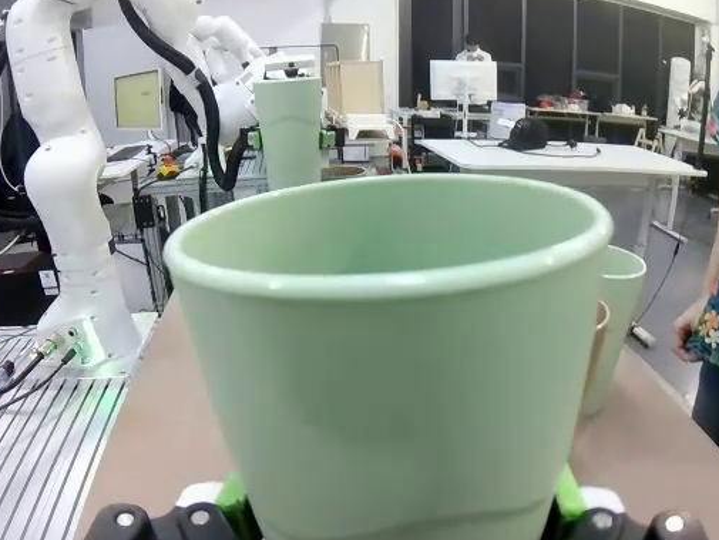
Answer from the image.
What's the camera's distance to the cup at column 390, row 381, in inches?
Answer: about 2.4 inches
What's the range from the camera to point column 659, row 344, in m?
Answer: about 2.190 metres
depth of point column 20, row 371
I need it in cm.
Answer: about 79.0 centimetres
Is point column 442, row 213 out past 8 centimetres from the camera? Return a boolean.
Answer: true
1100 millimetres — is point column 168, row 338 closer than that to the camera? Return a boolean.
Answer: true
